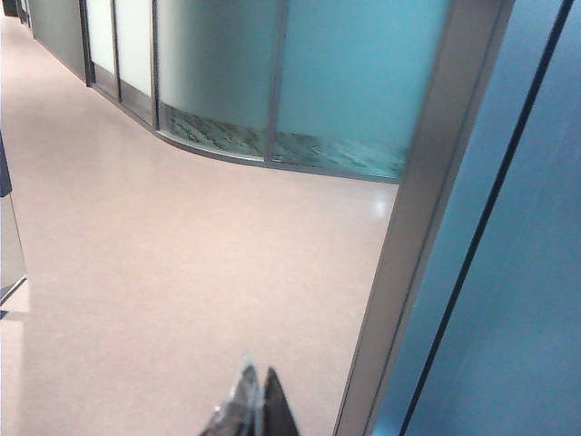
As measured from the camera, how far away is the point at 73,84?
3.819 metres

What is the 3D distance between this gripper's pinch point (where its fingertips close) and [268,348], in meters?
1.299

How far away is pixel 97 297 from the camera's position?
144.1cm

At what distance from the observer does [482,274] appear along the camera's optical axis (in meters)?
0.265

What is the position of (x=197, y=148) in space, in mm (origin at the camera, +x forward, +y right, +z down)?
(2778, -679, -476)

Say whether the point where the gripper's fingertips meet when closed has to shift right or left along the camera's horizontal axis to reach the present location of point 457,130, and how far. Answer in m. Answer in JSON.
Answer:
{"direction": "right", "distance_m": 0.101}

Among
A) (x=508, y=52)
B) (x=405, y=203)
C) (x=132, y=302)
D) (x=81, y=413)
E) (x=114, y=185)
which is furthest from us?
(x=114, y=185)

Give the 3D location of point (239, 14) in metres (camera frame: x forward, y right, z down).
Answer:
(2.334, -0.332, -1.156)

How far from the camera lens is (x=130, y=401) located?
3.629 ft

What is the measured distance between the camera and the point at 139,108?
315.0 cm

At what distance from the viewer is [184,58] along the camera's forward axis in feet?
8.516

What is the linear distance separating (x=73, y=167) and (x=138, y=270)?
108.6cm

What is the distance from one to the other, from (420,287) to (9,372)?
128.6 centimetres

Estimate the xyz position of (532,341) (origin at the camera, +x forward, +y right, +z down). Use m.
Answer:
(0.294, 0.166, 0.086)

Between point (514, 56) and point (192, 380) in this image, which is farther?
point (192, 380)

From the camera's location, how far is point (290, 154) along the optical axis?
2739 mm

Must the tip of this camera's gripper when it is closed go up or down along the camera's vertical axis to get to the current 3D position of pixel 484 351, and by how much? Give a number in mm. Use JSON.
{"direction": "down", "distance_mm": 56}

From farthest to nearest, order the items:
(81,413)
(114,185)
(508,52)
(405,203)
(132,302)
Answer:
(114,185)
(132,302)
(81,413)
(405,203)
(508,52)

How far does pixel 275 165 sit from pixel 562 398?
8.210 feet

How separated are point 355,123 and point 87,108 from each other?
214.7cm

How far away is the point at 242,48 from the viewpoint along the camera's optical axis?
2.426 meters

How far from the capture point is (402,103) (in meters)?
2.493

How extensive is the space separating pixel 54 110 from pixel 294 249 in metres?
2.416

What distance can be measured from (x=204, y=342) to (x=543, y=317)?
1182 millimetres

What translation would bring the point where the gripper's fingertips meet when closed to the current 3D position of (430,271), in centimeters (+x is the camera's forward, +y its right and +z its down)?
(16.9, 9.4, -0.5)

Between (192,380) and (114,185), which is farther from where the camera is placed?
(114,185)
